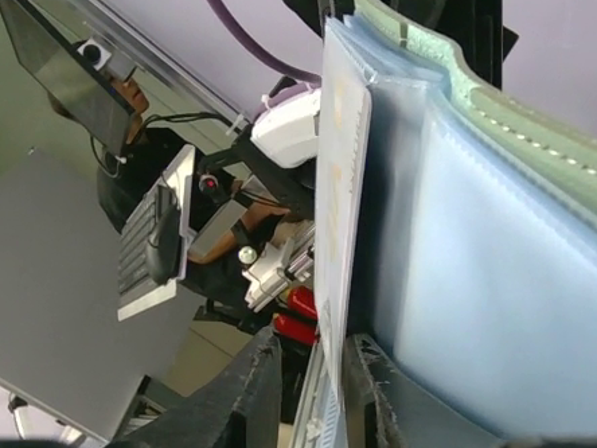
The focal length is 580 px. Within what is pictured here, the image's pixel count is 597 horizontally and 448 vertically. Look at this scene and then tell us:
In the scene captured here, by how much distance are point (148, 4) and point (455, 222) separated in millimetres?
752

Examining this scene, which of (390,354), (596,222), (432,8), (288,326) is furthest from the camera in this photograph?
(288,326)

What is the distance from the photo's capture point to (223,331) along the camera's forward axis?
321.8 centimetres

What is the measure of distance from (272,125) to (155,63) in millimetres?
335

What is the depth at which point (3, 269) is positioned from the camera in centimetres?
221.7

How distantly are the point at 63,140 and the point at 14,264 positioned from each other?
76.9 centimetres

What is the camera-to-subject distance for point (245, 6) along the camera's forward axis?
2.404 ft

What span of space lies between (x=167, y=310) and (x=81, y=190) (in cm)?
65.5

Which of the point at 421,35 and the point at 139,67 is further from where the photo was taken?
the point at 139,67

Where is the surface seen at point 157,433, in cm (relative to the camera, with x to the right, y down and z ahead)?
(-1.9, 2.9, 7.8)

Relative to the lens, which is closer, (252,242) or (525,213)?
(525,213)

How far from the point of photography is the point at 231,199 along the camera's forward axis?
883 mm

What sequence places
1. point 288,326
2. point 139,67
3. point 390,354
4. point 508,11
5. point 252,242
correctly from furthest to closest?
point 288,326 > point 252,242 > point 139,67 > point 508,11 > point 390,354

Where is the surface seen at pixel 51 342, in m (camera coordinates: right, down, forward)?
(-0.921, 0.444, 2.166)

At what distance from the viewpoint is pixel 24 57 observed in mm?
797

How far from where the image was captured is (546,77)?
2.341ft

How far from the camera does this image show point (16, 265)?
7.385 feet

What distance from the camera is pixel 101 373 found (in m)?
2.22

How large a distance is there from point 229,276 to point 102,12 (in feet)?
3.05

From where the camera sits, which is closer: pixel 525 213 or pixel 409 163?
pixel 525 213

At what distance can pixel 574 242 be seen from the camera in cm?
6.9

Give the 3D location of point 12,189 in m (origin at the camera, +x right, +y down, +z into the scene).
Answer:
(-1.180, -0.142, 2.441)
